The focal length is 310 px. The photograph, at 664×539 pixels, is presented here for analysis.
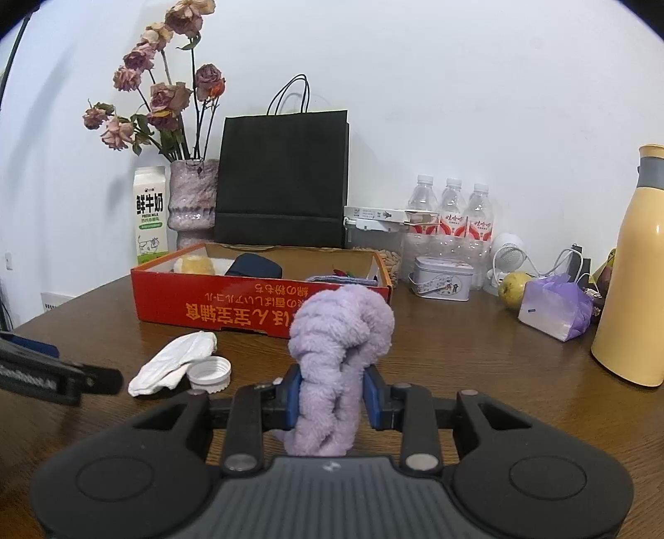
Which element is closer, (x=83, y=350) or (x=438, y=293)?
(x=83, y=350)

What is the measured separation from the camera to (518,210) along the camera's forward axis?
588 millimetres

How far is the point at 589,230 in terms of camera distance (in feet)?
1.847

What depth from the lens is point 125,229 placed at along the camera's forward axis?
2.390 feet

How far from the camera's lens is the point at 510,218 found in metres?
0.597

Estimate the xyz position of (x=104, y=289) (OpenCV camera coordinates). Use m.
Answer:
(-0.450, -0.019, 0.487)

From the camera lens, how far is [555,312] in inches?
14.97

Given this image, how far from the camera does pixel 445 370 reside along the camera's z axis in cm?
30.4

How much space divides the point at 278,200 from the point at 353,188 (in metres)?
0.175

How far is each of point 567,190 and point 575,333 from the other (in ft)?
1.323

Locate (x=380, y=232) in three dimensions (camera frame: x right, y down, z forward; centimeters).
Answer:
(8.6, -12.0, 54.9)

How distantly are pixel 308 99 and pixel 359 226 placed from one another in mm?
306

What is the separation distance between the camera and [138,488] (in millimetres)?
41

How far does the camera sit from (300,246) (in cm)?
56.3

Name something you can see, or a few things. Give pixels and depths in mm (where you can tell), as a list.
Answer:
- white bottle cap [208, 372]: 244 mm
- yellow thermos [635, 265]
- purple fluffy headband [338, 353]: 125 mm
- red cardboard box [248, 309]: 343 mm

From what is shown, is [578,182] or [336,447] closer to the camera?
[336,447]

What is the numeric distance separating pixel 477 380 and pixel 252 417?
27.0cm
